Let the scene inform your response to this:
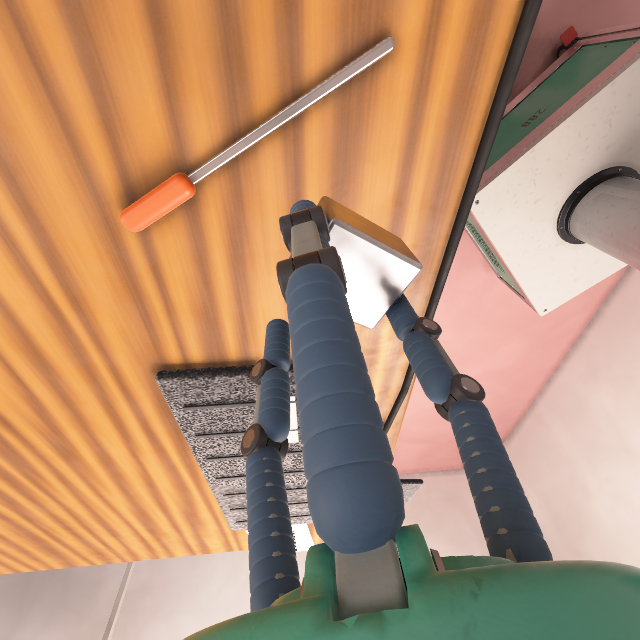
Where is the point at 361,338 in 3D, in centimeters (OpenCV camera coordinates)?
(5.9, 2.6, 42.1)

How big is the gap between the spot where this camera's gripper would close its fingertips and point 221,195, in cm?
18.6

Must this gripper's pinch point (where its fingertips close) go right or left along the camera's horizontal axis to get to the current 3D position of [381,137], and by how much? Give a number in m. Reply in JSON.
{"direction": "right", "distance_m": 0.052}

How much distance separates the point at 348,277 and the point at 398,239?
0.156ft

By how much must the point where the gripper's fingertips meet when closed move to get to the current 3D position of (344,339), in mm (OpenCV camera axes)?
(1, 19, -112)

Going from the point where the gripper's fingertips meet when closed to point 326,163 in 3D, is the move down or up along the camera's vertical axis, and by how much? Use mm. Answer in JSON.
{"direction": "up", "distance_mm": 133}

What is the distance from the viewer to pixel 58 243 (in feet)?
1.002

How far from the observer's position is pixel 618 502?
1.387 meters

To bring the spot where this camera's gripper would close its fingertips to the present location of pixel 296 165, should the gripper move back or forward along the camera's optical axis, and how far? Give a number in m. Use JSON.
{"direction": "forward", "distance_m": 0.104}

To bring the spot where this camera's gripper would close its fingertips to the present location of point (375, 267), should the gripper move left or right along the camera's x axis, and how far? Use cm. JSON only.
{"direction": "right", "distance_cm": 2.5}

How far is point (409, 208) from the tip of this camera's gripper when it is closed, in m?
0.194

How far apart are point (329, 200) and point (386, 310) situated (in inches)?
2.76

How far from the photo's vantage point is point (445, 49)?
238 mm

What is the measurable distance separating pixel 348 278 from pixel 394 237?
0.045 m

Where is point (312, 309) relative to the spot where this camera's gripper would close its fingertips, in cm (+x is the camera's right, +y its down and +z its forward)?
(-0.6, 1.3, -10.8)

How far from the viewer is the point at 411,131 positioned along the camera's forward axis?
0.270m

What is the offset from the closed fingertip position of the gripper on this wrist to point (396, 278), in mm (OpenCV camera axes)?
(37, -8, -12)

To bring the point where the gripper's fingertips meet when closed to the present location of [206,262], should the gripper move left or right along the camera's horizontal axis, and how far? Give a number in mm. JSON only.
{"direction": "left", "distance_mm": 131}

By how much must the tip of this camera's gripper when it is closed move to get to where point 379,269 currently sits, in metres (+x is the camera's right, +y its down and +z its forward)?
(0.027, -0.012, -0.017)

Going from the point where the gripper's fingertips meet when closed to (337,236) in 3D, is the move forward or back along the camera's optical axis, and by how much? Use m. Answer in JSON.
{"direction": "back", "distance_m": 0.031}
